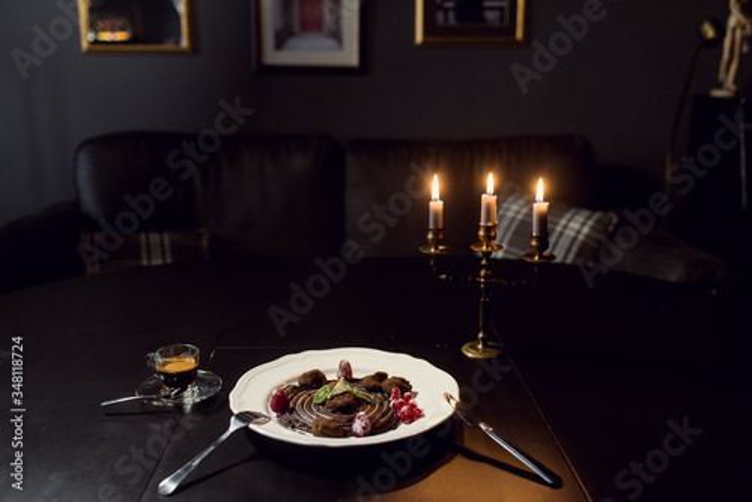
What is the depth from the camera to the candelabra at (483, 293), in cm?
118.3
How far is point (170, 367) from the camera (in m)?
1.03
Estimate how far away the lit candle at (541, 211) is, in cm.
108.1
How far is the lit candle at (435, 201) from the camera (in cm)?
117.1
